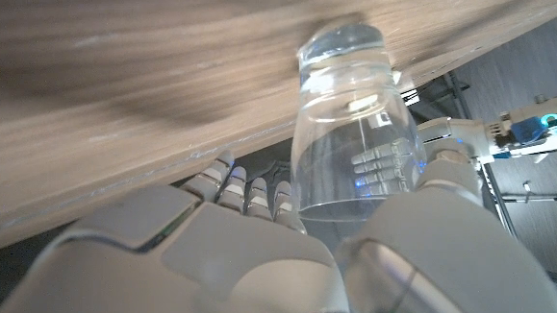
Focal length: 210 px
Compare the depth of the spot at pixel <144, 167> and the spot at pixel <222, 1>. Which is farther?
Farther: the spot at pixel <144, 167>

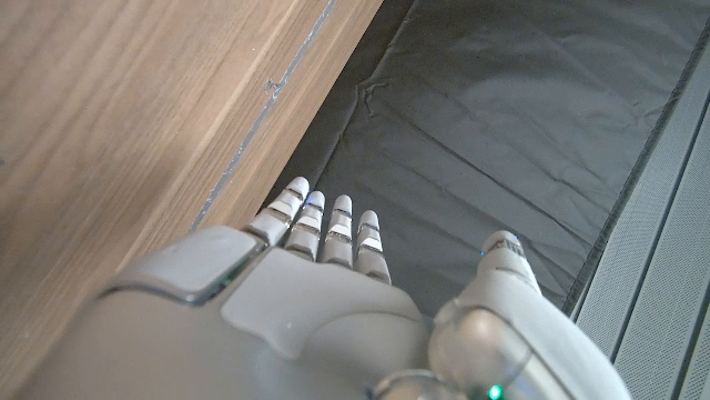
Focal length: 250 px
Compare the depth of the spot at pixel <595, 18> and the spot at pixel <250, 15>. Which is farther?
Farther: the spot at pixel <595, 18>

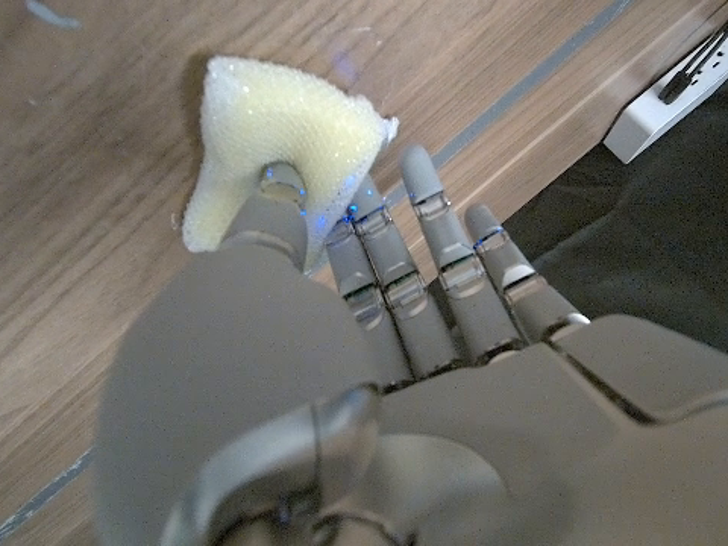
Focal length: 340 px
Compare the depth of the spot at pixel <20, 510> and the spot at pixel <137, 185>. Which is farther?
Farther: the spot at pixel <20, 510>

